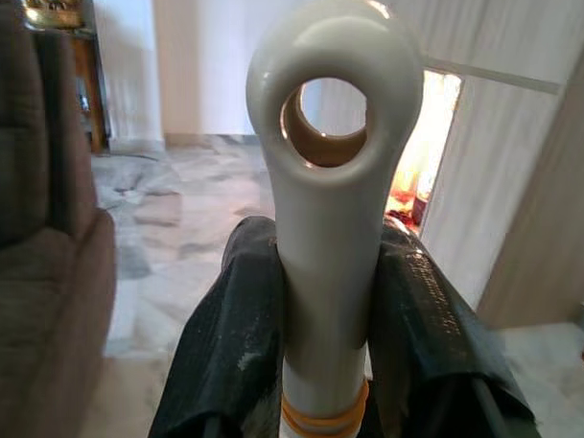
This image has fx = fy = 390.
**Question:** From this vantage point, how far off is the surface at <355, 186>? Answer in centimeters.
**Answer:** The camera is 6.6 centimeters from the surface at <355, 186>.

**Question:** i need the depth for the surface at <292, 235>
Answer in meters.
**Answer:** I'd estimate 0.071 meters.

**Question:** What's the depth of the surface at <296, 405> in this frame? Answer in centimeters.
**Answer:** Estimated at 9.4 centimeters.

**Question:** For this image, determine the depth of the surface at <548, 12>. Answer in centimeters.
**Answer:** 94.7 centimeters from the camera.

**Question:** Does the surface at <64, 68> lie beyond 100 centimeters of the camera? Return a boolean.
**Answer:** False

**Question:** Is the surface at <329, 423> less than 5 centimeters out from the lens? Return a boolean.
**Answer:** False

